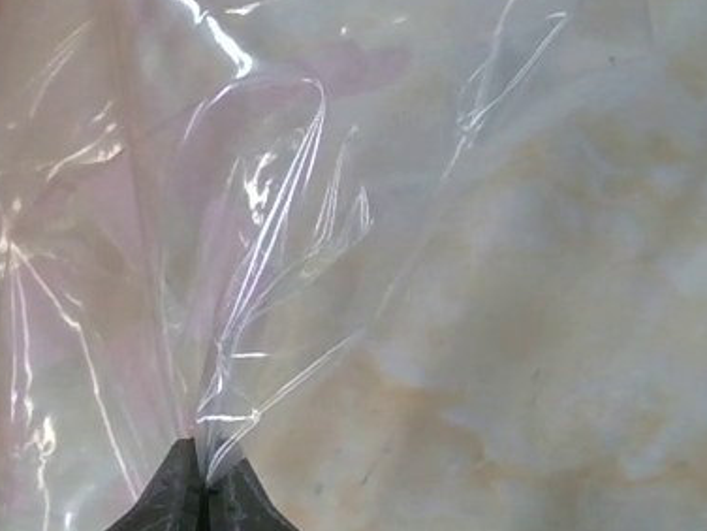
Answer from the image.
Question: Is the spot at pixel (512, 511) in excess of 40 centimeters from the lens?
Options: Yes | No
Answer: No

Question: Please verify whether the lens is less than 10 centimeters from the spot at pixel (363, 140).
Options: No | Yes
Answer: No

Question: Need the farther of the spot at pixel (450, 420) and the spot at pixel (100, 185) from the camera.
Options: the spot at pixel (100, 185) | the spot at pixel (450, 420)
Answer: the spot at pixel (100, 185)

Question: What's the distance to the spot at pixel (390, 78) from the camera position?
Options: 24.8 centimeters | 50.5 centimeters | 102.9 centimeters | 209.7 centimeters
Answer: 24.8 centimeters

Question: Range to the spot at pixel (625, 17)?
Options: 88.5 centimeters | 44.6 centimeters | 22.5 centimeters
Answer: 22.5 centimeters

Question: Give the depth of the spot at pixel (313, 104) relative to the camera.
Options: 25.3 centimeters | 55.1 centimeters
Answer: 25.3 centimeters

